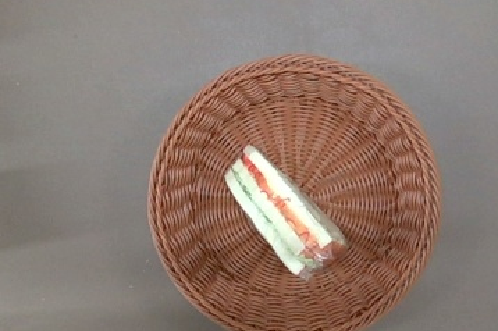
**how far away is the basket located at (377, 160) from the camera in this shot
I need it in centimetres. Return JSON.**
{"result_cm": 57.1}

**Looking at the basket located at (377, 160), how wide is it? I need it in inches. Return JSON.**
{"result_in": 11.4}

